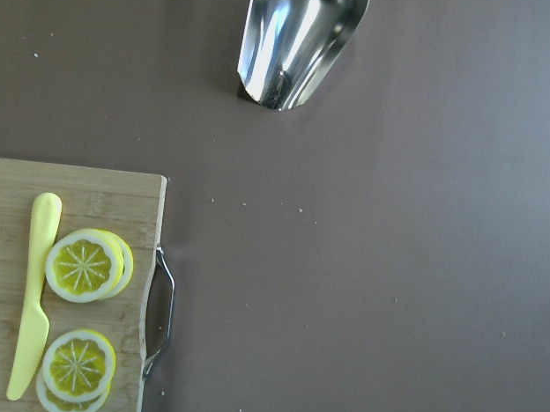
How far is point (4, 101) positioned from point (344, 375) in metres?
0.393

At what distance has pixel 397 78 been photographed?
38.7cm

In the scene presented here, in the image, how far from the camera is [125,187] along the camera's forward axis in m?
0.350

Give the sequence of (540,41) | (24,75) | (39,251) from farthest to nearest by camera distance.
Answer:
(540,41)
(24,75)
(39,251)

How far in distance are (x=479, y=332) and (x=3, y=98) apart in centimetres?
48.6

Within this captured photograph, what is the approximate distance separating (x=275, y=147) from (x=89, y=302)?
8.26 inches

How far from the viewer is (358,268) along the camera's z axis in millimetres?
377

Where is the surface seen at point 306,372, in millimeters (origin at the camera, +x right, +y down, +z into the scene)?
(28, 151, 370)

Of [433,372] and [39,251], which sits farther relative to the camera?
[433,372]

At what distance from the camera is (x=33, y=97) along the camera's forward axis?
36.5 centimetres

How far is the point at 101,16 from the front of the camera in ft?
1.223

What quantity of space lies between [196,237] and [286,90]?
0.510 ft

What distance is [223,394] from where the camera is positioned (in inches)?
14.34

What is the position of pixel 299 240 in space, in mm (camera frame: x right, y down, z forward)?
(22, 32, 375)

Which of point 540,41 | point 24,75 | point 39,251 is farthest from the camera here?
point 540,41

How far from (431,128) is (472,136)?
1.63 inches

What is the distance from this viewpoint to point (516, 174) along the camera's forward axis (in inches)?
15.37

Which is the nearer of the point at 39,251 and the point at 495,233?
the point at 39,251

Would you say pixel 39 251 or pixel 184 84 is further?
pixel 184 84

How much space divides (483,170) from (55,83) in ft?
1.328

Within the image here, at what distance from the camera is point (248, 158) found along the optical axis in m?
0.376

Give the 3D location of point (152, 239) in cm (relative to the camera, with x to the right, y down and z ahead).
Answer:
(-10.5, 2.8, 35.0)

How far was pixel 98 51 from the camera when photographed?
14.61 inches
